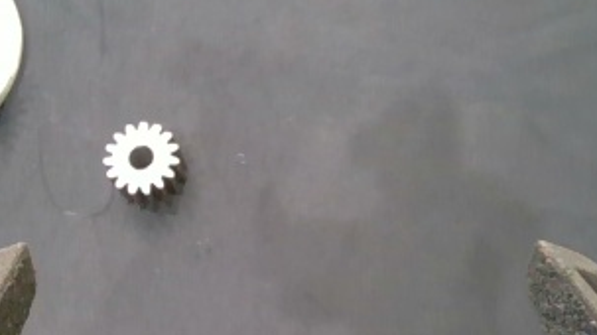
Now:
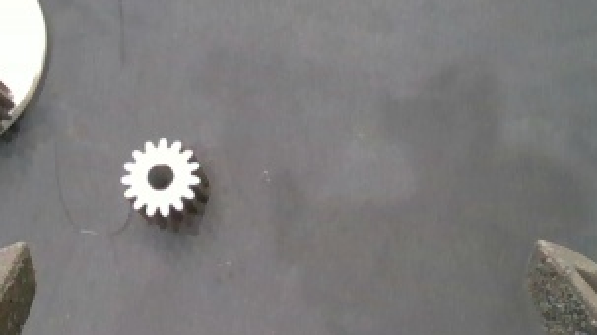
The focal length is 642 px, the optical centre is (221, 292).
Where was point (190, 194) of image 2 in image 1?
[170, 173]
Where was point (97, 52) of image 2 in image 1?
[78, 45]
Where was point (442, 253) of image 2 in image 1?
[406, 227]
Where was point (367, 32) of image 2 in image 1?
[333, 25]
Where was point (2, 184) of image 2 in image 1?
out of view
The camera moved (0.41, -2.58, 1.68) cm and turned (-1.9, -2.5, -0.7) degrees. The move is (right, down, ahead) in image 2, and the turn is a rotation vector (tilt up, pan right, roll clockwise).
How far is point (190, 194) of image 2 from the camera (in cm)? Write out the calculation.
Match in image 1: (170, 173)
Lens distortion: small
Corrected for the turn = (170, 173) rotated by (1.9, 2.5, 0.7) degrees = (199, 151)
Parallax in y = 151 - 194 = -43 px
Pixels from centre = 151 - 292 = -141 px
Depth = (focal length * move down - pixels from centre * move ahead) / parallax = (642 * (-2.58) - (-141) * 1.68) / (-43) = (-1656.36 - (-236.88)) / (-43) = -1419.48 / (-43) = 33.0 cm
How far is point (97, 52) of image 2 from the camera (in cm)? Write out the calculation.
Match in image 1: (78, 45)
Lens distortion: small
Corrected for the turn = (78, 45) rotated by (1.9, 2.5, 0.7) degrees = (109, 21)
Parallax in y = 21 - 52 = -31 px
Pixels from centre = 21 - 292 = -271 px
Depth = (focal length * move down - pixels from centre * move ahead) / parallax = (642 * (-2.58) - (-271) * 1.68) / (-31) = (-1656.36 - (-455.28)) / (-31) = -1201.08 / (-31) = 38.7 cm
